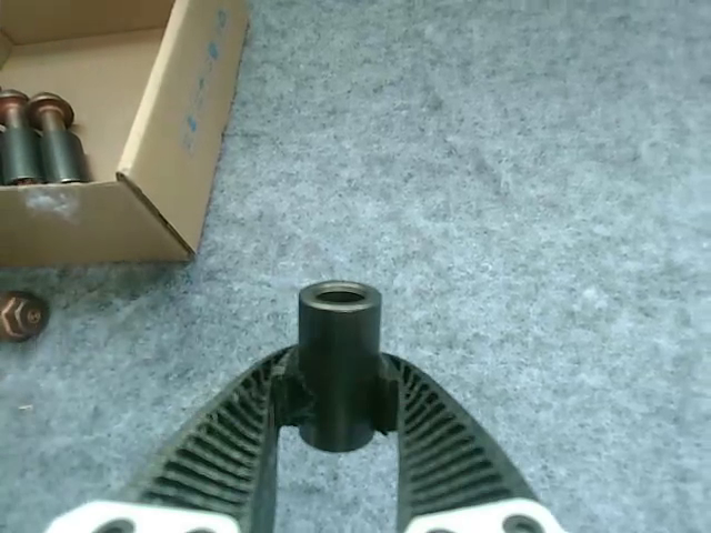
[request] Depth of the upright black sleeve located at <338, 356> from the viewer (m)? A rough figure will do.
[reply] 0.11 m, roughly.
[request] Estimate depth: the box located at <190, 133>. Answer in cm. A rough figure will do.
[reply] 20 cm from the camera.
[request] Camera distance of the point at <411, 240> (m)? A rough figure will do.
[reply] 0.20 m or so.
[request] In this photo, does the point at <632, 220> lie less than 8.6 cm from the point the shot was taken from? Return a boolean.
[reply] False
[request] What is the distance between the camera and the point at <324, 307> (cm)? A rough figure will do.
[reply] 10 cm or so.
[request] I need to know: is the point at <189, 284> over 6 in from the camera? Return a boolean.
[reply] True
